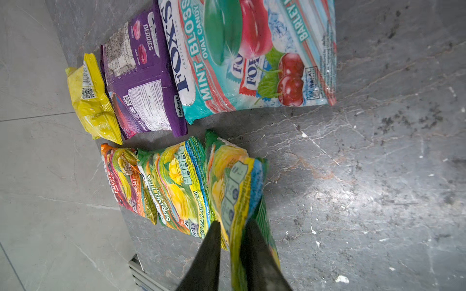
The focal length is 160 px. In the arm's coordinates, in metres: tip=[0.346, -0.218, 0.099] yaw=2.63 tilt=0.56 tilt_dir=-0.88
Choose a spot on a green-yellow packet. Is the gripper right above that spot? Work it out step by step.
Green-yellow packet: at (237, 186)
Spot straight below the gripper: (274, 169)
Offset right in the picture ≈ 0.000 m
Offset up in the picture ≈ 0.024 m (measured parallel to the ground, though from here the point appears below the landing spot)
Picture right, in the arm's axes = (cos(yaw), sin(yaw)) = (cos(2.63), sin(2.63)) = (-0.872, 0.490)
Picture up, in the arm's axes = (-sin(yaw), cos(yaw)) = (-0.490, -0.872)
Move = offset right · picture right + offset up · picture up = 0.000 · (-0.872, 0.490) + 0.024 · (-0.490, -0.872) = (-0.012, -0.021) m
Goal = tip + move = (0.346, -0.218) + (-0.012, -0.021) = (0.334, -0.239) m
Length of the move = √((-0.012)² + (-0.021)²) = 0.024 m
Lined up (within 0.02 m)? 0.024 ≥ 0.02, so no
